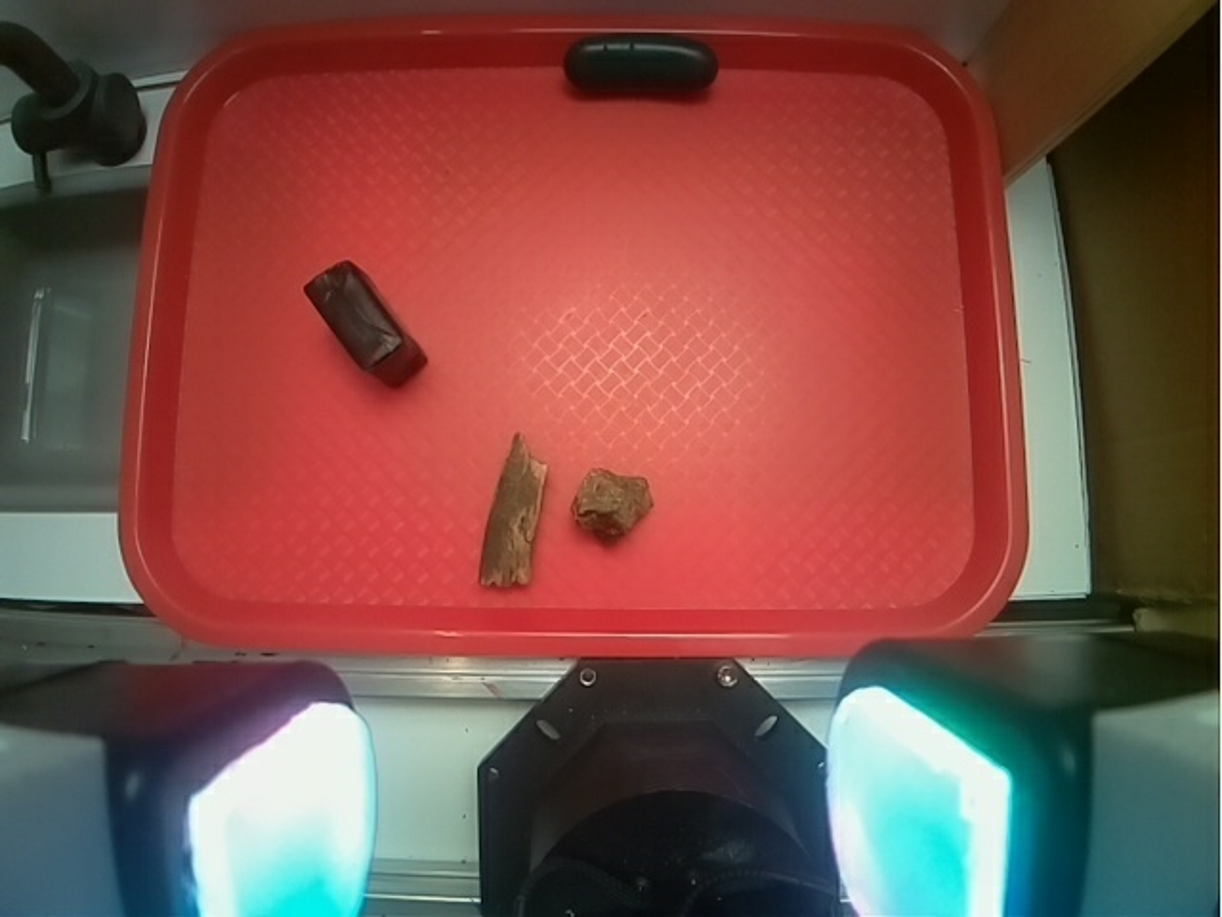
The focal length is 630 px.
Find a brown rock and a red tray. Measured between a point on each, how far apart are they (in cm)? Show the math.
Brown rock: pixel (611, 501), depth ≈ 28.8 cm
Red tray: pixel (974, 383), depth ≈ 30.3 cm
Offset in the image plane ≈ 19.0 cm
Depth offset = 30.3 − 28.8 = 1.5 cm
Straight-line distance = √(offset in the image plane² + depth offset²) = √(19.0² + 1.5²) = 19.1 cm
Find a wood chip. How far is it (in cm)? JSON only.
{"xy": [512, 512], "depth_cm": 29.4}
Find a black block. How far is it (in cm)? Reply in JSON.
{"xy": [365, 321], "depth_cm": 27.9}
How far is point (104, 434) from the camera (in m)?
0.32
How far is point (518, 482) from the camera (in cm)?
29.6
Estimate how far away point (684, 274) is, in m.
0.31
